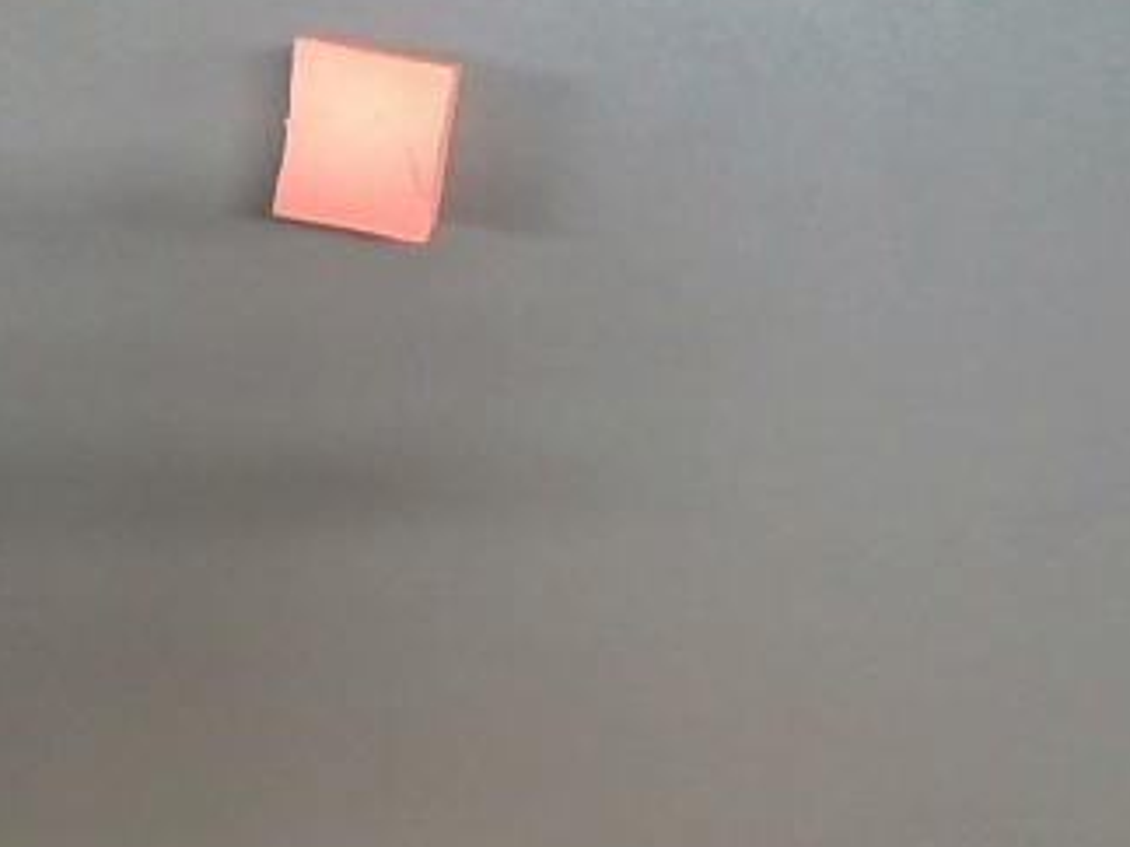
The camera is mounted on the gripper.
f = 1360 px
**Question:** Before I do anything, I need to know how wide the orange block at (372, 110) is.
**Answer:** 0.056 m wide.

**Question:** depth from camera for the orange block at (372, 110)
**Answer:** Somewhere near 0.479 m.

